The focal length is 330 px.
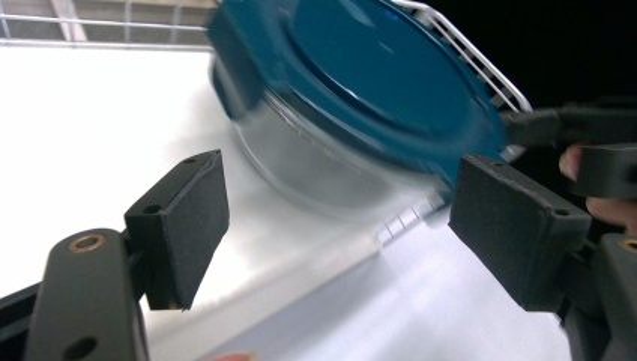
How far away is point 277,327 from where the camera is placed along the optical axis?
1.088ft

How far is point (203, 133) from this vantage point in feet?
1.350

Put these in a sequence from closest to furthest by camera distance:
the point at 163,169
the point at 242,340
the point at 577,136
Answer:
the point at 577,136
the point at 242,340
the point at 163,169

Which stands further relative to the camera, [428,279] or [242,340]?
[428,279]

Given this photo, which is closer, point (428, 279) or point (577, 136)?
point (577, 136)

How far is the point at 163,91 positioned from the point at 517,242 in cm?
44.7

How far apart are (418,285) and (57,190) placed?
42.4cm

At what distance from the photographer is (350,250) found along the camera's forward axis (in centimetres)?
40.8

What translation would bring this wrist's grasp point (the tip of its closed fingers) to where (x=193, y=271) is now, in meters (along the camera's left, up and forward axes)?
(0.042, -0.021, -0.030)

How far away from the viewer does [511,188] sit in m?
0.081

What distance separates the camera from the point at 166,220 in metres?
0.069

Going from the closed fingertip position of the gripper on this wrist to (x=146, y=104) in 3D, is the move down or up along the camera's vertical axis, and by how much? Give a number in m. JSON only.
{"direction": "up", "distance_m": 0.096}

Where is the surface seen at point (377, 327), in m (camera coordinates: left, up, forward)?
(-0.069, -0.171, 0.380)

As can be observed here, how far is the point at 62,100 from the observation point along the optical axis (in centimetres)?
35.2

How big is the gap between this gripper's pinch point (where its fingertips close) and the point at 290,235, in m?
0.281

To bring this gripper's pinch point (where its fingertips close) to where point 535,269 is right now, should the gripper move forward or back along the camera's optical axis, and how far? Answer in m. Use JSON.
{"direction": "back", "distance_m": 0.037}

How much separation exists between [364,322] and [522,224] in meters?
0.336

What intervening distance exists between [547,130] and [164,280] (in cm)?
24.6

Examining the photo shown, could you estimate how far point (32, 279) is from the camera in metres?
0.258

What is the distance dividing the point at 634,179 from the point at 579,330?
0.387ft

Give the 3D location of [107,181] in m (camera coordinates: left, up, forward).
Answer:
(0.210, 0.000, 0.323)

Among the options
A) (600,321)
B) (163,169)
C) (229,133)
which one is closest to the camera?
(600,321)

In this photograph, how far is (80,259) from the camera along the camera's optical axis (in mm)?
62

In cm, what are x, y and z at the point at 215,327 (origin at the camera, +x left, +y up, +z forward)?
(9.3, -13.2, 29.4)

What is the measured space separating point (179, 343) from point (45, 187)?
0.616 ft

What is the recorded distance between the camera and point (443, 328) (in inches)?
16.50

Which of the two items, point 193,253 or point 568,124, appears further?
point 568,124
